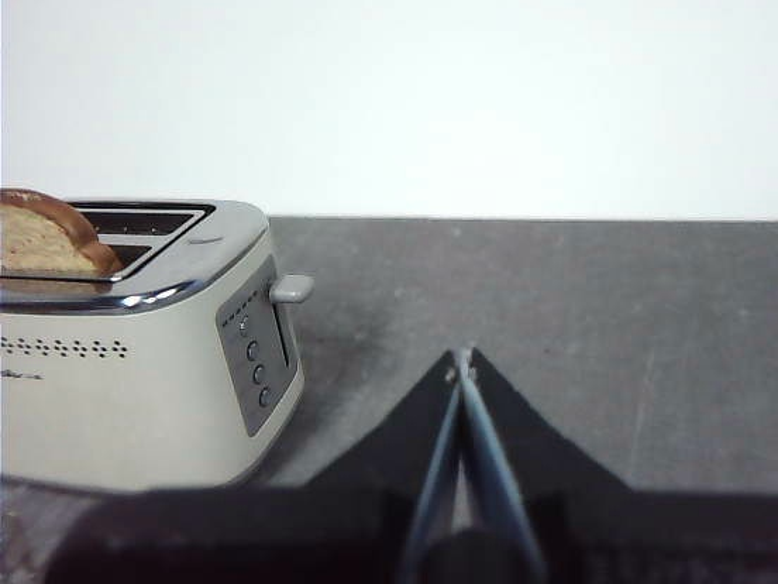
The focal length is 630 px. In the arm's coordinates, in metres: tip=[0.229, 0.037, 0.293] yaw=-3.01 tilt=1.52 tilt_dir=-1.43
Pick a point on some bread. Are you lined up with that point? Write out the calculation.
Bread: at (45, 234)
Spot straight below the gripper: below the picture
Offset right in the picture: about -0.259 m
Offset up in the picture: about 0.261 m
Picture right, in the arm's axes = (cos(yaw), sin(yaw)) = (cos(-3.01), sin(-3.01)) = (-0.991, -0.131)
Picture up, in the arm's axes = (-sin(yaw), cos(yaw)) = (0.131, -0.991)
Move = offset right * picture right + offset up * picture up = -0.259 * (-0.991, -0.131) + 0.261 * (0.131, -0.991) = (0.291, -0.225) m
New position = tip + move = (0.229, 0.037) + (0.291, -0.225) = (0.520, -0.188) m
Distance to move = sqrt(0.291^2 + (-0.225)^2) = 0.368 m
Lined up (within 0.02 m)? 0.368 >= 0.02, so no
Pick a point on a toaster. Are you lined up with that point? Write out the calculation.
Toaster: at (155, 373)
Spot straight below the gripper: below the picture
Offset right in the picture: about -0.195 m
Offset up in the picture: about 0.229 m
Picture right, in the arm's axes = (cos(yaw), sin(yaw)) = (cos(-3.01), sin(-3.01)) = (-0.991, -0.131)
Picture up, in the arm's axes = (-sin(yaw), cos(yaw)) = (0.131, -0.991)
Move = offset right * picture right + offset up * picture up = -0.195 * (-0.991, -0.131) + 0.229 * (0.131, -0.991) = (0.223, -0.201) m
New position = tip + move = (0.229, 0.037) + (0.223, -0.201) = (0.452, -0.164) m
Distance to move = sqrt(0.223^2 + (-0.201)^2) = 0.300 m
Lined up (within 0.02 m)? 0.300 >= 0.02, so no
